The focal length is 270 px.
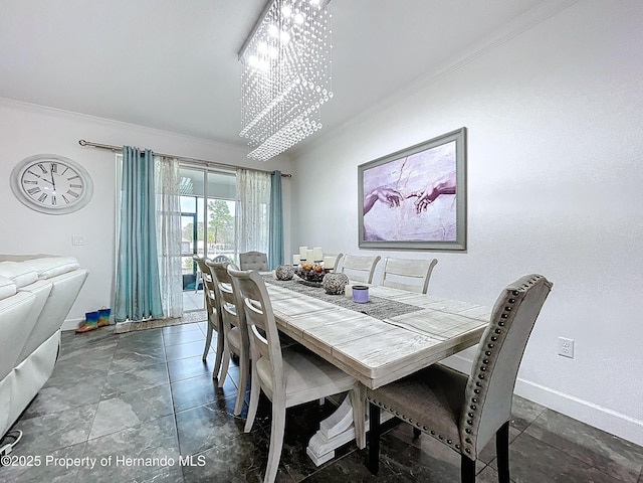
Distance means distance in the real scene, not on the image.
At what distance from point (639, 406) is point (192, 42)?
147 inches

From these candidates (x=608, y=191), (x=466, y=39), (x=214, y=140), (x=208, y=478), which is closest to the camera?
(x=208, y=478)

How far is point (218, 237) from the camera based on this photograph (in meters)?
4.31

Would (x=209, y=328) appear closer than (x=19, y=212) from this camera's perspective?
Yes

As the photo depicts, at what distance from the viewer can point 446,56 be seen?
2314mm

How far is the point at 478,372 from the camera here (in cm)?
89

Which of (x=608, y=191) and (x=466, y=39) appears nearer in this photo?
(x=608, y=191)

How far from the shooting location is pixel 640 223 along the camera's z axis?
4.86 feet

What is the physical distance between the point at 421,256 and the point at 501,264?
2.30ft

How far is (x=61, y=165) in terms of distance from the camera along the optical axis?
329cm

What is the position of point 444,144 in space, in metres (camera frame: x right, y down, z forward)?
(1.09, -0.86, 2.43)

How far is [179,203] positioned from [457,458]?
4.02 m

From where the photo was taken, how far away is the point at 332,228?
154 inches

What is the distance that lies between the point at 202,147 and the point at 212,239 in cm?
141

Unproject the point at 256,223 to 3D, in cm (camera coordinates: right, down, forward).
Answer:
(-106, -29, 450)

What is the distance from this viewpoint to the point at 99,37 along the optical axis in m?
2.09

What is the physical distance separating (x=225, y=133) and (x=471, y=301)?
371 centimetres

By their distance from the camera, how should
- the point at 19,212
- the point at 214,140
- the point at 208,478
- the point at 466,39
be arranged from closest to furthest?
1. the point at 208,478
2. the point at 466,39
3. the point at 19,212
4. the point at 214,140

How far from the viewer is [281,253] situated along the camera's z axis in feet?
15.3

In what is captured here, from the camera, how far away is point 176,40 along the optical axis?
213 cm

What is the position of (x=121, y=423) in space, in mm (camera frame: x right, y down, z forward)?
(-1184, 1071, 1619)

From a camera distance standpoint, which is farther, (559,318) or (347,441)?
(559,318)

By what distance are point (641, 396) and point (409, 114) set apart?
8.60 feet
